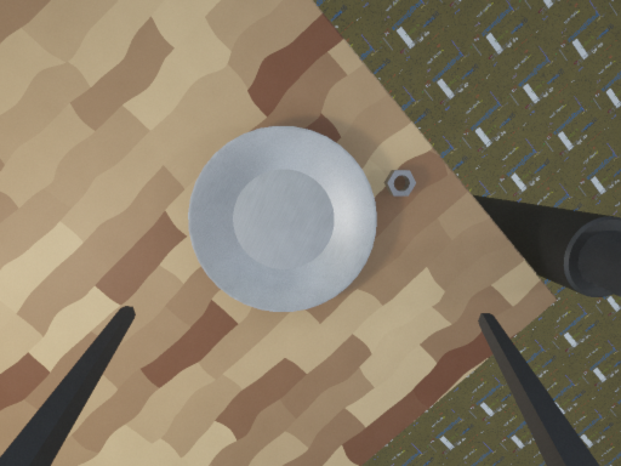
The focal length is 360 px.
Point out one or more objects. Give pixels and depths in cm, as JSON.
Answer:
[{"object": "nut", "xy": [408, 182], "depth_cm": 36.9}, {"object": "plate", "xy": [281, 219], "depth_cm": 37.1}]

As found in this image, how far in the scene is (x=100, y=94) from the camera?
0.343 meters

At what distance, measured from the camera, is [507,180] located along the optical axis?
1.264 metres

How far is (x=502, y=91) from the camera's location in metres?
1.208

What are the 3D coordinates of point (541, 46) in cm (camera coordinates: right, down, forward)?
(76.0, -61.3, 119.0)

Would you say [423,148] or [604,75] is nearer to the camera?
[423,148]

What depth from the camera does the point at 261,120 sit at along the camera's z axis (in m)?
0.357

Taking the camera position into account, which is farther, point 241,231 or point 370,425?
point 370,425

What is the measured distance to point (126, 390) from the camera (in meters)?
0.398

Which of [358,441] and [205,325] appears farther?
[358,441]

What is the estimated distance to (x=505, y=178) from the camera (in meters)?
1.262

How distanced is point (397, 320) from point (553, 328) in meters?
1.309

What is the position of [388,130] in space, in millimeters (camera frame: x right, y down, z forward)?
(79, -104, 366)

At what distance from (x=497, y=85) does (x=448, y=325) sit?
3.597 ft

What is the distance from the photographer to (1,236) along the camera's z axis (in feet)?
1.182

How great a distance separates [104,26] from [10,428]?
434mm

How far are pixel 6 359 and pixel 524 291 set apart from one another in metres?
0.569

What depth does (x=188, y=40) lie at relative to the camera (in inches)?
13.36
